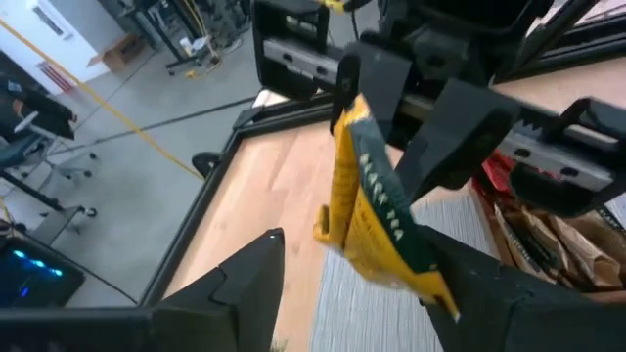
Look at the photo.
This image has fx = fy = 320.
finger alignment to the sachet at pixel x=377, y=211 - 0.6 centimetres right; 1.9 centimetres up
